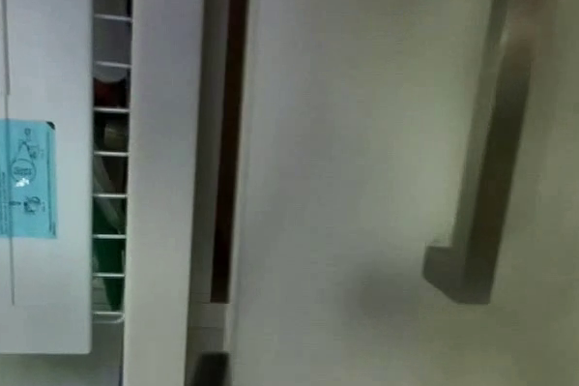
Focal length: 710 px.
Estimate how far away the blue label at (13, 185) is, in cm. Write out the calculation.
Actual span ≈ 9.1 cm
Endpoints: (12, 120), (15, 236)
Span in the image = √((15 − 12)² + (236 − 120)²) = 116 px
Depth = focal length × actual span ÷ span in the image = 710 × 9.1 ÷ 116 = 55.7 cm
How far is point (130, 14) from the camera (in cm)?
56.4
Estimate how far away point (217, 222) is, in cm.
44.1
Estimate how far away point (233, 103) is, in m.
0.418
